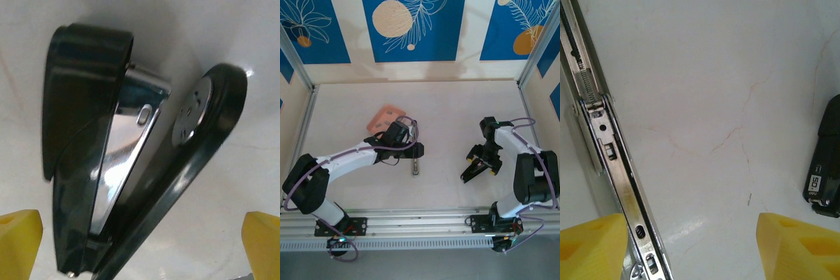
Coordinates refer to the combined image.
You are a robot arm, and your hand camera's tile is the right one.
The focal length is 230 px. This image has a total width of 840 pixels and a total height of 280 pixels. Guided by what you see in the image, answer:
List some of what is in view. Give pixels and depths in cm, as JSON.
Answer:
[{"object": "bench", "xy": [722, 87], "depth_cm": 22.1}]

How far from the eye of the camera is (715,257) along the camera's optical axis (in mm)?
209

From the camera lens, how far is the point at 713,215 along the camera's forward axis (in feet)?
0.687

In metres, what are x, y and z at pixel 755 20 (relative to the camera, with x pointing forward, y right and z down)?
(0.249, 0.060, -0.129)

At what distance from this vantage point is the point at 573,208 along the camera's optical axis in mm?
150

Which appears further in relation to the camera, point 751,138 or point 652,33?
point 751,138

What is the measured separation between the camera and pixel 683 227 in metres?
0.193

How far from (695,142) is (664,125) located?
3.3 cm

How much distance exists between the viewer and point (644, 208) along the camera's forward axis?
14.8 centimetres

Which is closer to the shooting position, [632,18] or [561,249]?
[561,249]

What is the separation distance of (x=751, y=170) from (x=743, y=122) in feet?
0.161

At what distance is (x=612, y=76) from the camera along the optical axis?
0.168 m

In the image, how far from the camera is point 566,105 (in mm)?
151

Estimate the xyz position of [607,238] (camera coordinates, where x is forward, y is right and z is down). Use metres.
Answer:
(0.073, -0.030, 0.032)

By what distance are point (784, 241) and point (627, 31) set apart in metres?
0.176

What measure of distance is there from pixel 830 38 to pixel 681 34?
23.7 cm

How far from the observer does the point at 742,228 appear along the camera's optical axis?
0.744 feet

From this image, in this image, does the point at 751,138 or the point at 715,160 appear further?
the point at 751,138
